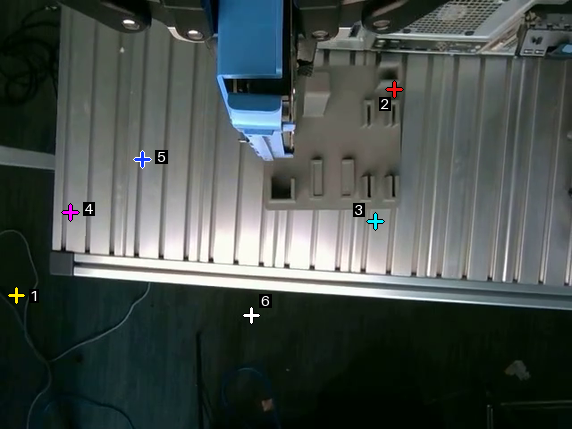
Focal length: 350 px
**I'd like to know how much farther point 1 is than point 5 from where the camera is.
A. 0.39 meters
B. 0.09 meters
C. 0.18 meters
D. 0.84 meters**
D.

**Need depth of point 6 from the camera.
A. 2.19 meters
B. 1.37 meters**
B.

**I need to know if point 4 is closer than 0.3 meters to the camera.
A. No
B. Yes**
A.

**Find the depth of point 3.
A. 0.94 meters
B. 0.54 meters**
B.

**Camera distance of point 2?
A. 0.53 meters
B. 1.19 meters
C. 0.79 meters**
A.

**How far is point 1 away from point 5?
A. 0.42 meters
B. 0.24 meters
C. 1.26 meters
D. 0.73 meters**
C.

